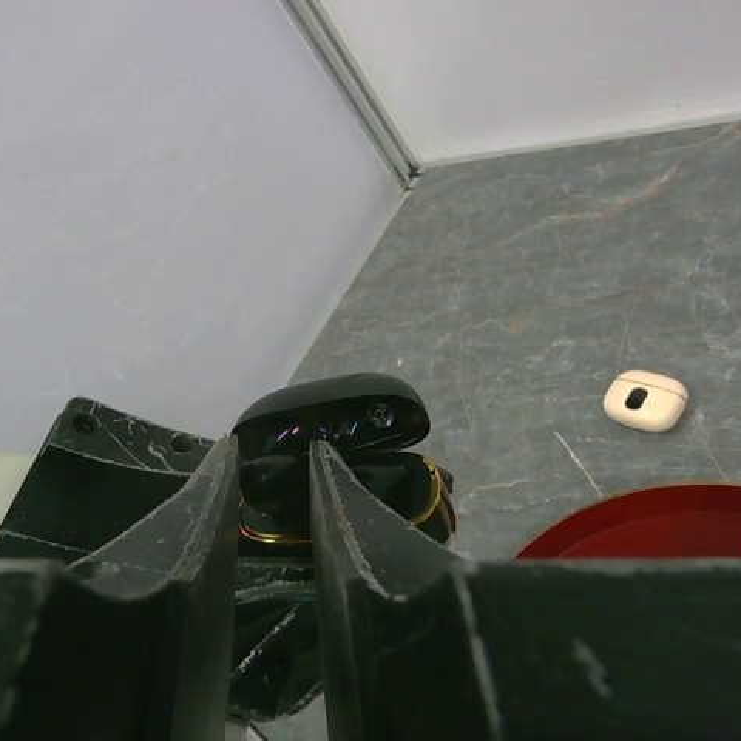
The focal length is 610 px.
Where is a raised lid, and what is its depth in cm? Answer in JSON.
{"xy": [334, 411], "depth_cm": 15.2}
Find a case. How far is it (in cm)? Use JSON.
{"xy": [411, 497], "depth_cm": 14.2}
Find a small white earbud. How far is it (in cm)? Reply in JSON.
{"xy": [646, 399], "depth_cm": 44.4}
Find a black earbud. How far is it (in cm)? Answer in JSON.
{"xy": [275, 483], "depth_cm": 14.7}
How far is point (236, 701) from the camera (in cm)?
17.5
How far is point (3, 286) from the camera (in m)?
0.615
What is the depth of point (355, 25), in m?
0.769
